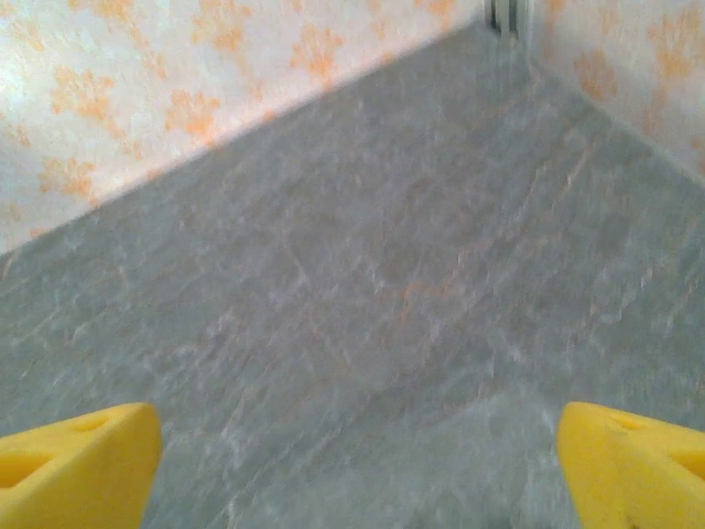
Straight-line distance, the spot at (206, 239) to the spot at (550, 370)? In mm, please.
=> Close to 294 millimeters.
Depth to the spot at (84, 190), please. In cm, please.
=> Roughly 45.4 centimeters from the viewpoint.
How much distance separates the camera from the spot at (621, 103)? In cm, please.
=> I'd estimate 37.5 centimeters.
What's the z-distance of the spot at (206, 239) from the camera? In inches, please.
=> I'd estimate 15.1 inches.
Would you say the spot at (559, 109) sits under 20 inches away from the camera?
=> Yes.
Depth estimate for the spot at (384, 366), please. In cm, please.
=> It's 27.7 centimeters away.
